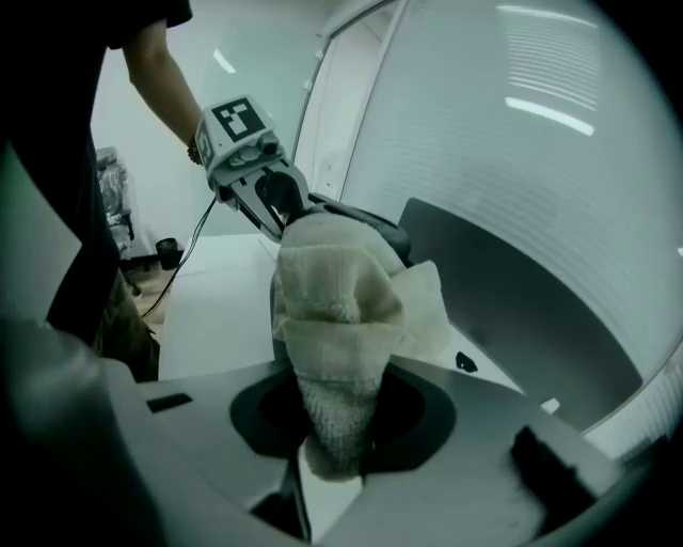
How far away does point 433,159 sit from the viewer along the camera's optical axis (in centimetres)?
40.1

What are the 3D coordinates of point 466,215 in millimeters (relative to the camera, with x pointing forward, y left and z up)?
(361, -335, 154)

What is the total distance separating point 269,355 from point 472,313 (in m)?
0.454

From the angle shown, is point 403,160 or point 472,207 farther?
point 403,160

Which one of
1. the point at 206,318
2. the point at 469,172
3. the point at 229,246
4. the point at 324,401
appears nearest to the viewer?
the point at 324,401

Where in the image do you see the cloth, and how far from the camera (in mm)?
[342, 322], 68 mm

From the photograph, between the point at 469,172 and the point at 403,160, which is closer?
the point at 469,172

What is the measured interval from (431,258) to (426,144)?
37.2 cm

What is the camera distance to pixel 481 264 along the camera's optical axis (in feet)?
1.026

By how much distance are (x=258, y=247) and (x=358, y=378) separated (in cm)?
51.2

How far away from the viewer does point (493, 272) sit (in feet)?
0.958

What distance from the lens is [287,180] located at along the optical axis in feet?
0.657

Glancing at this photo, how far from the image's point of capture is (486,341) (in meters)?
0.307

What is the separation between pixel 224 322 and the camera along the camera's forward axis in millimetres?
233

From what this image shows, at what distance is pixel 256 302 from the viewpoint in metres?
0.292

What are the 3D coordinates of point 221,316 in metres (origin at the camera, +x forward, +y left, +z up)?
(0.240, 0.214, -0.078)

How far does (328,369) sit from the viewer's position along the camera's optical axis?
6.2 centimetres

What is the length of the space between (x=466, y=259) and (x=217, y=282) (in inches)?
23.18
